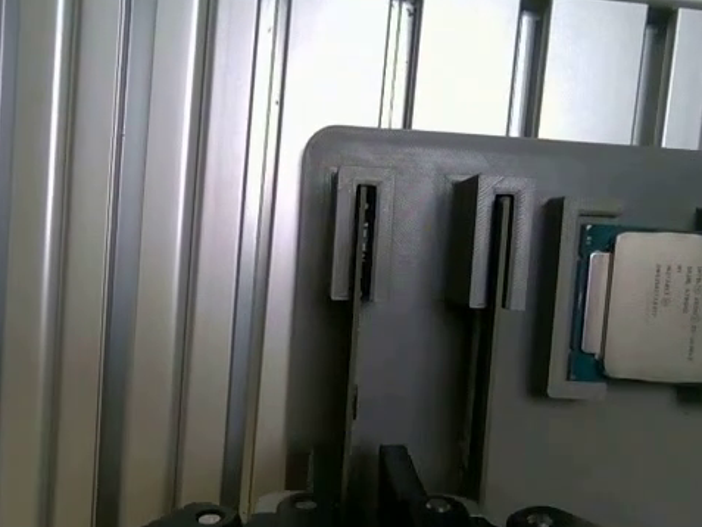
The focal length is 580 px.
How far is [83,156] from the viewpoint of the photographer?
0.17 m

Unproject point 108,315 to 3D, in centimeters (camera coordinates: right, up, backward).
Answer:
(-7.6, -1.6, -17.6)

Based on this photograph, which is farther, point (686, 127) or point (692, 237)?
point (686, 127)

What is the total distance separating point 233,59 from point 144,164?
4.2 centimetres

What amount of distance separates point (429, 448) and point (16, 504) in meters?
0.13

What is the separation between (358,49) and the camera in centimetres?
18.1

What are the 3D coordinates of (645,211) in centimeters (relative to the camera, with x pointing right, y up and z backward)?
(8.8, 1.6, -18.1)

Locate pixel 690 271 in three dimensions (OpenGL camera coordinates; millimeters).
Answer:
(95, -2, -168)

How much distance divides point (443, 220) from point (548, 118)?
4.8 cm

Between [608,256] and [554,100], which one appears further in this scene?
[554,100]

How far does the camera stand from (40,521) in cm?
17.2

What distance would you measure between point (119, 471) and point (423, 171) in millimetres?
133

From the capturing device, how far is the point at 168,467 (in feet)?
0.58

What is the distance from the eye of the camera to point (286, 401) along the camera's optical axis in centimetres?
17.7

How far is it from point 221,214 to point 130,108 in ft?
0.14

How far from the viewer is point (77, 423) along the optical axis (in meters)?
0.17

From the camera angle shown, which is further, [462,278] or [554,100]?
[554,100]

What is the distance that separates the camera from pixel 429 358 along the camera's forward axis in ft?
0.57

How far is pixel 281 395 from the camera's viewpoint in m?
0.18

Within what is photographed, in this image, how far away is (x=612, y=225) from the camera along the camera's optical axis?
0.554 ft

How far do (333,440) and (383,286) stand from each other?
2.18 inches
